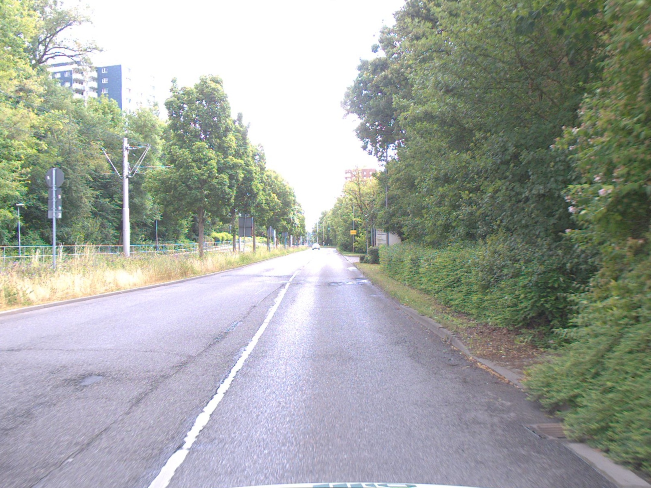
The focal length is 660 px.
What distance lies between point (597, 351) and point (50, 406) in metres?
5.03

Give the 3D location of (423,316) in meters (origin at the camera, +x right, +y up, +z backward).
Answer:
(1.98, -1.41, -13.32)

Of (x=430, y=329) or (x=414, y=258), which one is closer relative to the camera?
(x=430, y=329)

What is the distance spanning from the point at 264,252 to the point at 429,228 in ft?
154

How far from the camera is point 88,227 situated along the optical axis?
194 ft

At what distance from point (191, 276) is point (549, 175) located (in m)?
21.1

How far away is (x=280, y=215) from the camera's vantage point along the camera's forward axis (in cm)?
7493

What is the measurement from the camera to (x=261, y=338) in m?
10.7

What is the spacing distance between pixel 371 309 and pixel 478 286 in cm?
434

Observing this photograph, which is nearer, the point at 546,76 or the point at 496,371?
the point at 496,371

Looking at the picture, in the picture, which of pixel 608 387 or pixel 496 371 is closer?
pixel 608 387

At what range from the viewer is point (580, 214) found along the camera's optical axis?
19.7 ft

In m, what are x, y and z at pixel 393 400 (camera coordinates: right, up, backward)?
(0.68, -1.50, -6.61)

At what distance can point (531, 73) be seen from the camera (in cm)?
1066

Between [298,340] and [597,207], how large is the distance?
568cm

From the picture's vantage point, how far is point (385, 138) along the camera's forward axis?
96.5 feet

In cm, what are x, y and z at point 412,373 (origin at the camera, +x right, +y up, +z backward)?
(106, -150, -799)

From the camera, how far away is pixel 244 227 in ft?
181

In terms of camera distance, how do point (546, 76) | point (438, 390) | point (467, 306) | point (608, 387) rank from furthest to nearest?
point (467, 306) → point (546, 76) → point (438, 390) → point (608, 387)

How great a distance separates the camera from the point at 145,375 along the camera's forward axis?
25.2 feet

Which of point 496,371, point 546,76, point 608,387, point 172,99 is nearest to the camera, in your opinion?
point 608,387

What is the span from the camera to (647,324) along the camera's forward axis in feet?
17.5

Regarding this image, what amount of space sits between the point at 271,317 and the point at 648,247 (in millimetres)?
9116
